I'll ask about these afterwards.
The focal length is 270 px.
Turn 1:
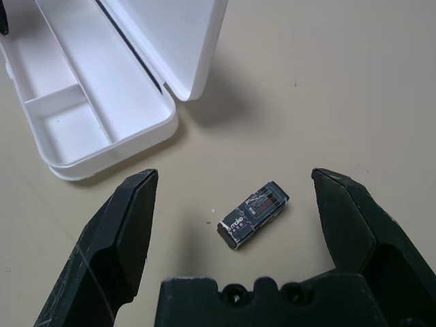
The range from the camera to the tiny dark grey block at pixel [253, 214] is 6 inches.
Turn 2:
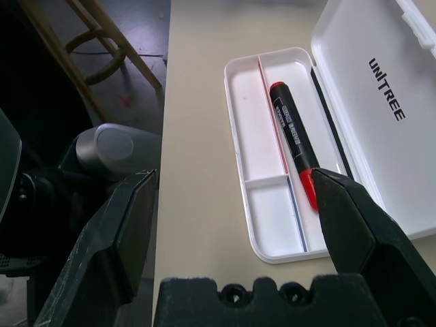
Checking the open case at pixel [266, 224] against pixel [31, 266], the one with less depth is the open case at pixel [266, 224].
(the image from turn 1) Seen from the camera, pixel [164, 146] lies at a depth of 7 inches.
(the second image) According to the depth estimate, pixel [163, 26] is 58 inches from the camera.
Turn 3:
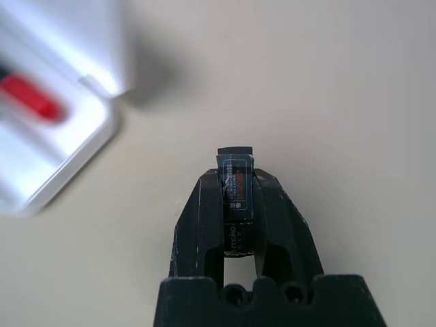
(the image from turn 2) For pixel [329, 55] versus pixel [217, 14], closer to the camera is pixel [329, 55].
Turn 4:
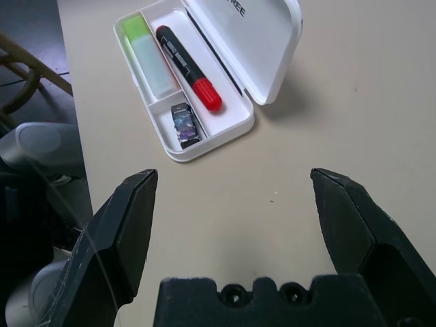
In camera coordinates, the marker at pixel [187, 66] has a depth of 10 inches.
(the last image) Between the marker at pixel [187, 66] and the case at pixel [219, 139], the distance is 3 inches.
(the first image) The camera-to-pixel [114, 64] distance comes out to 8 inches.
